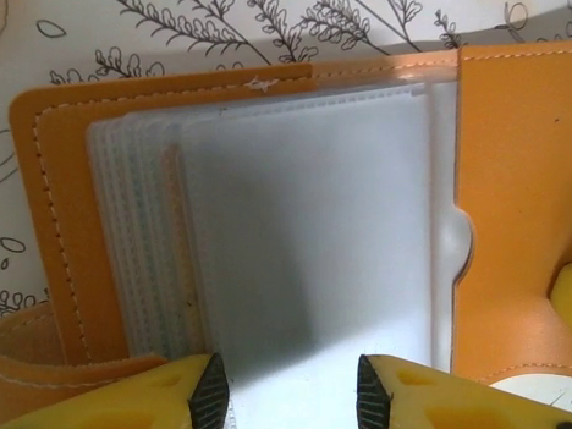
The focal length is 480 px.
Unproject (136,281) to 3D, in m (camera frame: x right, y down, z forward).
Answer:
(-0.028, 0.013, 0.091)

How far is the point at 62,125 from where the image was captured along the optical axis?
84 millimetres

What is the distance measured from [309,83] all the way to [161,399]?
68 millimetres

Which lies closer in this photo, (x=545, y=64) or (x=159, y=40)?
(x=159, y=40)

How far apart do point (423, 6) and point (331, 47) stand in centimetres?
2.7

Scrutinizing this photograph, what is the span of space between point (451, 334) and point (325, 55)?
8.7cm

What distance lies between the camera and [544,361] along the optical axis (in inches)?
6.17

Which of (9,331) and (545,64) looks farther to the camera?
(545,64)

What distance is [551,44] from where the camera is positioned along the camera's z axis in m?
0.12

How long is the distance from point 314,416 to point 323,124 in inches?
2.66

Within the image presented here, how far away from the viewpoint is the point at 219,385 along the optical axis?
90 mm

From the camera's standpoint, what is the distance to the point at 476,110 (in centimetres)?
12.1

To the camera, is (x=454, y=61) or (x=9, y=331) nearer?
(x=9, y=331)

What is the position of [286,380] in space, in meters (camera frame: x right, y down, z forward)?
(0.000, 0.037, 0.106)

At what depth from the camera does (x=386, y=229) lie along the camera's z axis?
110 millimetres

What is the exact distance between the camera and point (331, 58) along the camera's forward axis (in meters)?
0.11

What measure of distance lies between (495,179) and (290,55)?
0.218 ft

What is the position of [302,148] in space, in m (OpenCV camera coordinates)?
(0.003, -0.013, 0.094)

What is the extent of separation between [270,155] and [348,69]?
0.105 feet

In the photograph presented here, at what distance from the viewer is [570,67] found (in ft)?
0.40

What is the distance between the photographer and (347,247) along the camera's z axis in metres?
0.10
